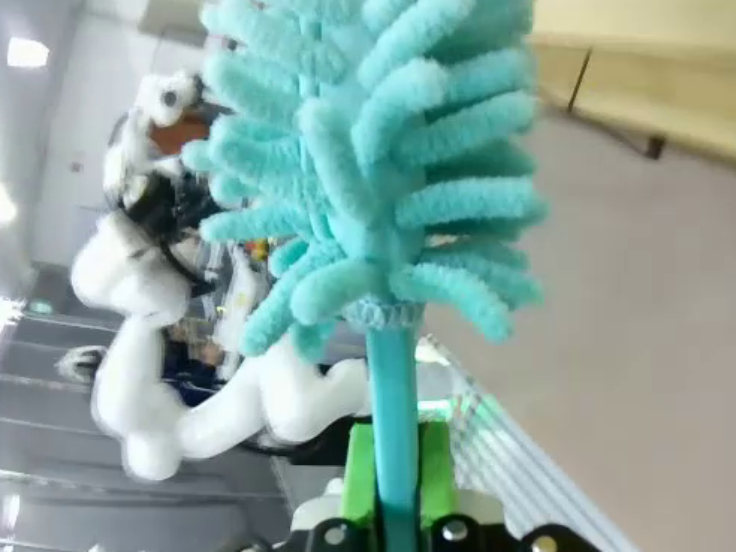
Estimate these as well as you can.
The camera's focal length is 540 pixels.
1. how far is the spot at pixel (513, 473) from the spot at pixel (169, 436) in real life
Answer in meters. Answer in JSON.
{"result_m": 0.671}
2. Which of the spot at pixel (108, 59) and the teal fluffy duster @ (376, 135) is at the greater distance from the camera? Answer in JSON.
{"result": "spot at pixel (108, 59)"}
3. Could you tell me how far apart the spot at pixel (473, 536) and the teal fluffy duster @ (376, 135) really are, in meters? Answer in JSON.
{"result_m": 0.077}
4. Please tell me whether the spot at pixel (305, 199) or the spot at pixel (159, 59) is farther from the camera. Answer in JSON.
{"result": "spot at pixel (159, 59)"}
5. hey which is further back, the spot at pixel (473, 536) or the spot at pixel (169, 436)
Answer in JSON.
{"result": "spot at pixel (169, 436)"}
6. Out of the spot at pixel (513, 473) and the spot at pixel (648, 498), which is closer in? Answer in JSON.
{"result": "spot at pixel (648, 498)"}
